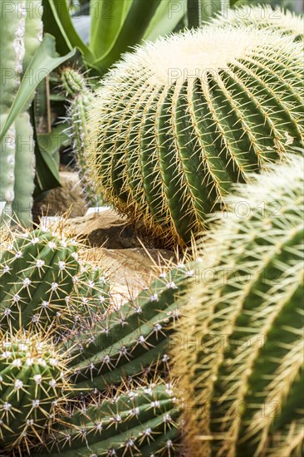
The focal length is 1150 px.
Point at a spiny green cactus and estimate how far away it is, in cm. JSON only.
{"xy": [79, 124], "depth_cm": 271.5}
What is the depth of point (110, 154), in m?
2.145
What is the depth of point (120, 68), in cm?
220.2
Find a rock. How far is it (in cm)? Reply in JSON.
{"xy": [110, 231], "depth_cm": 231.2}
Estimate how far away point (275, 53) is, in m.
2.041
